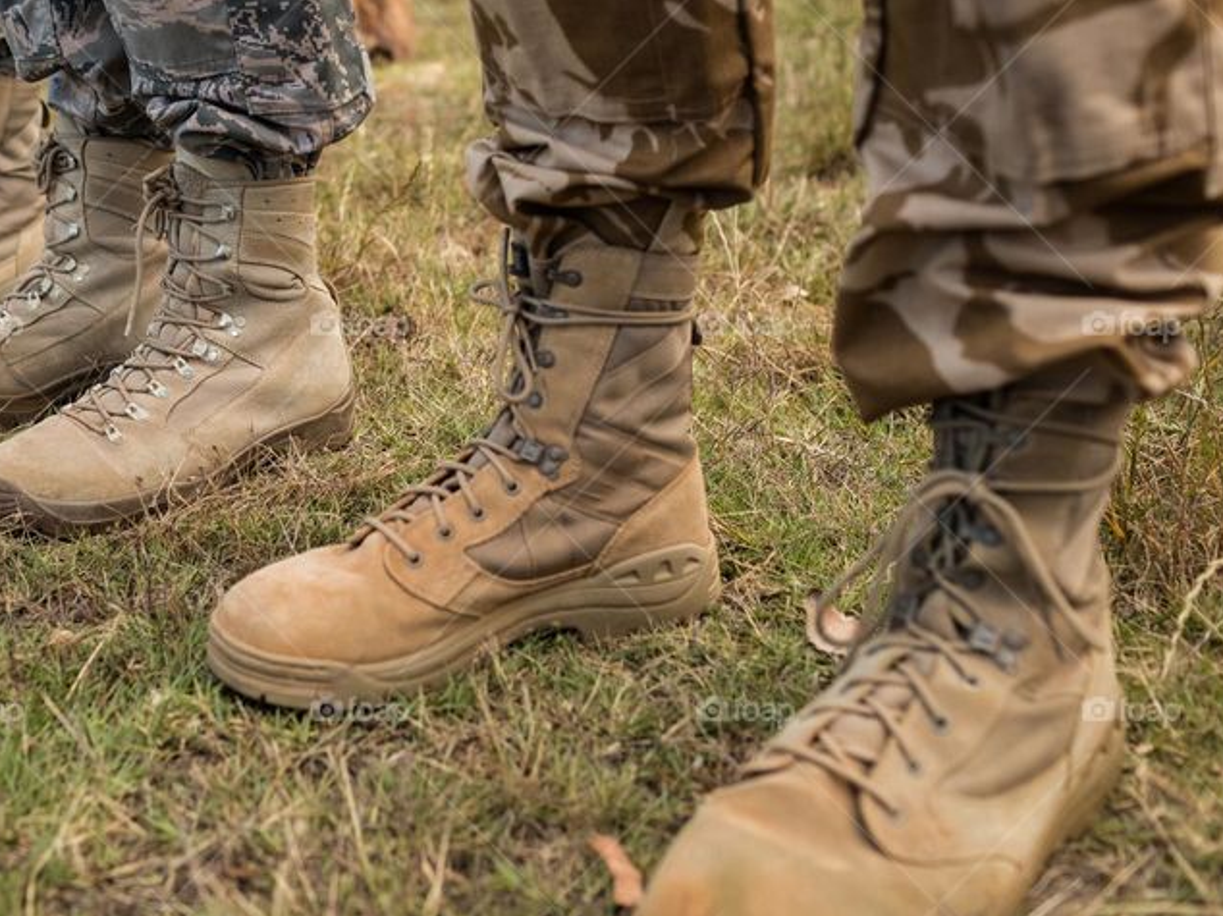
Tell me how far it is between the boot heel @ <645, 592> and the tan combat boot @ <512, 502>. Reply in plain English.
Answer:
It comes to 95 millimetres.
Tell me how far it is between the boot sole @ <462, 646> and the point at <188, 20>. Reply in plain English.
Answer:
It comes to 422 millimetres.
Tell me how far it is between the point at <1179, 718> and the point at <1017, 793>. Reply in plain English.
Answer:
It comes to 162 millimetres.
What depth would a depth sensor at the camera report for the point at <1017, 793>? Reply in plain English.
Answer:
The point at <1017, 793> sits about 911 millimetres away.
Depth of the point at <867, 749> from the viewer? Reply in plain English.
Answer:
909 millimetres from the camera.
